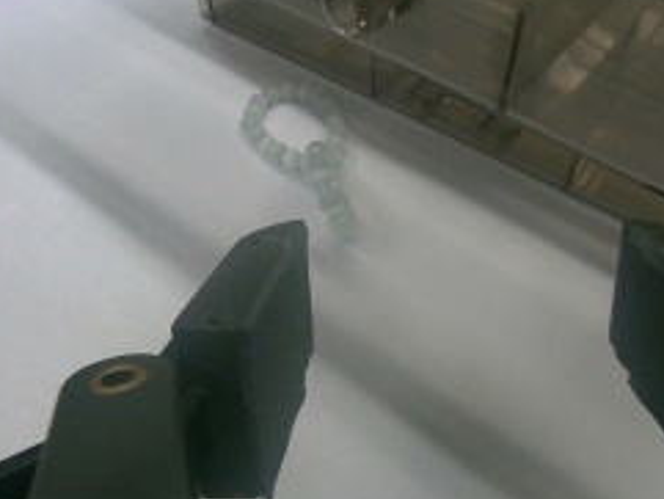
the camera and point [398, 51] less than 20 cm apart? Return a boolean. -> true
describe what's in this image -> A dark two-jaw gripper is open over a white surface, with a looped string of pale green beads lying near a transparent plastic box.
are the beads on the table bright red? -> No, they're pale green.
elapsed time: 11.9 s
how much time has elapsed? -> 11.9 s have elapsed.
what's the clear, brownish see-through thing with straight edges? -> It looks like a transparent plastic box or organizer.
